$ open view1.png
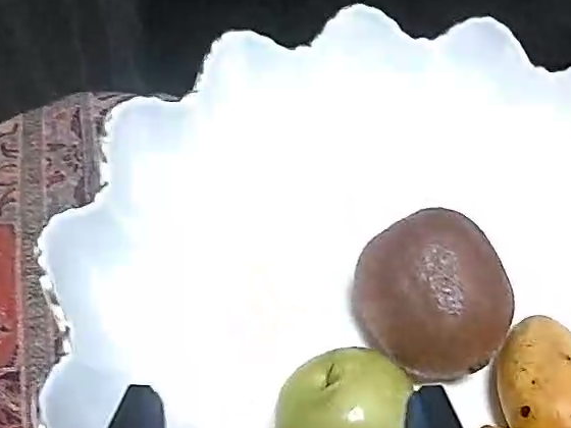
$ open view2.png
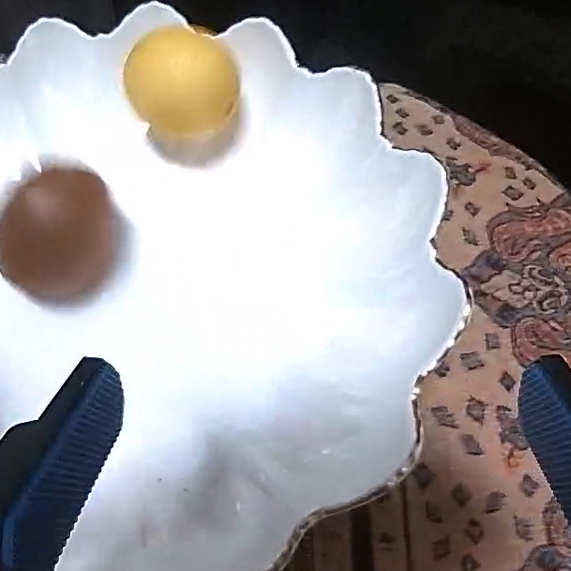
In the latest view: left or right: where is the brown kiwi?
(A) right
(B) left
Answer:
(B) left
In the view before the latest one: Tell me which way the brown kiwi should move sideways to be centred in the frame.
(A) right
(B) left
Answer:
(B) left
